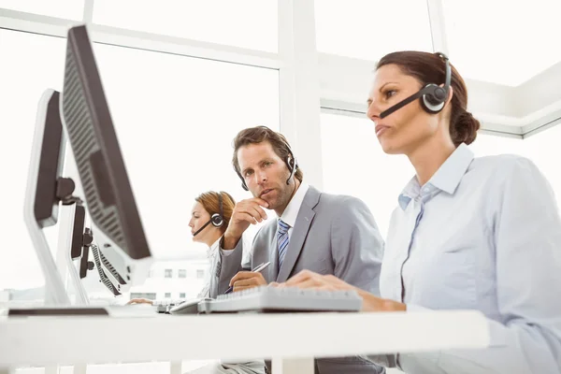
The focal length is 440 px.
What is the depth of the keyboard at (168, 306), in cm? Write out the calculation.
Edges: (152, 303), (184, 301)
Physical span ≈ 10.2 cm
Apparent span = √((184 - 152)² + (303 - 301)²) = 32 px
Depth = focal length · physical span / apparent span = 440 · 10.2 / 32 = 140.2 cm
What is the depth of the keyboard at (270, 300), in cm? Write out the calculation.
Edges: (199, 303), (362, 302)
Physical span ≈ 19.6 cm
Apparent span = √((362 - 199)² + (303 - 302)²) = 163 px
Depth = focal length · physical span / apparent span = 440 · 19.6 / 163 = 52.9 cm
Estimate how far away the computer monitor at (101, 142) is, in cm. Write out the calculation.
Edges: (67, 31), (140, 284)
Physical span ≈ 31.1 cm
Apparent span = √((140 - 67)² + (284 - 31)²) = 263 px
Depth = focal length · physical span / apparent span = 440 · 31.1 / 263 = 52.0 cm
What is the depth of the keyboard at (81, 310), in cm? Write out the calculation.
Edges: (7, 310), (156, 311)
Physical span ≈ 17.8 cm
Apparent span = √((156 - 7)² + (311 - 310)²) = 149 px
Depth = focal length · physical span / apparent span = 440 · 17.8 / 149 = 52.6 cm
